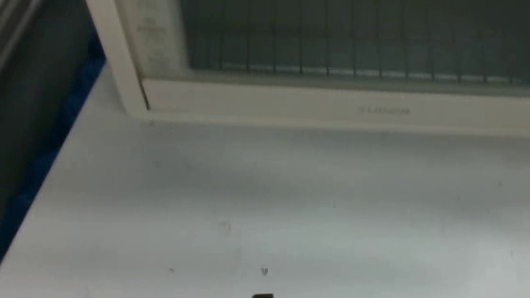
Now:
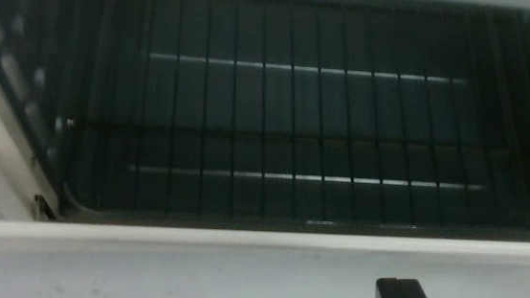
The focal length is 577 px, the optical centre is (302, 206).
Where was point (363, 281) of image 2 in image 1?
[414, 157]
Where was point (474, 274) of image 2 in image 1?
[517, 153]
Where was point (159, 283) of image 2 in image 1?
[237, 156]
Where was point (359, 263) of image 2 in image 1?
[410, 143]
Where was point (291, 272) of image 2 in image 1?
[350, 150]
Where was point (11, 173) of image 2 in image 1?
[129, 31]
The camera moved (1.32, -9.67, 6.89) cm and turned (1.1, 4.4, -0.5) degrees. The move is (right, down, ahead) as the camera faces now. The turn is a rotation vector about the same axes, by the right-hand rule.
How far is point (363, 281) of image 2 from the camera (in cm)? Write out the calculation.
Same point in image 1: (414, 157)
Lens distortion: small
Corrected for the turn = (414, 157) rotated by (-1.1, -4.4, 0.5) degrees = (369, 169)
Disparity in y = 169 - 281 = -112 px
Pixels from centre = 169 - 206 = -37 px
Depth = (focal length * move down - pixels from centre * move ahead) / disparity = (577 * (-9.67) - (-37) * 6.89) / (-112) = (-5579.59 - (-254.93)) / (-112) = -5324.66 / (-112) = 47.5 cm
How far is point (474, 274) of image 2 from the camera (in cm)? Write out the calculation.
Same point in image 1: (517, 153)
Lens distortion: small
Corrected for the turn = (517, 153) rotated by (-1.1, -4.4, 0.5) degrees = (468, 167)
Disparity in y = 167 - 274 = -107 px
Pixels from centre = 167 - 206 = -39 px
Depth = (focal length * move down - pixels from centre * move ahead) / disparity = (577 * (-9.67) - (-39) * 6.89) / (-107) = (-5579.59 - (-268.71)) / (-107) = -5310.88 / (-107) = 49.6 cm
